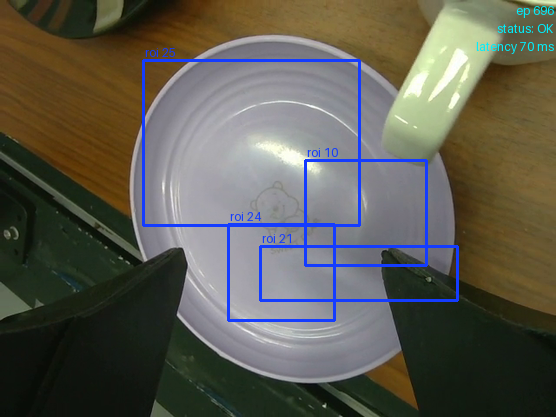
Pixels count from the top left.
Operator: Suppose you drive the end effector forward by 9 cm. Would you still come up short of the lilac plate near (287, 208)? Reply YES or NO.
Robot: NO
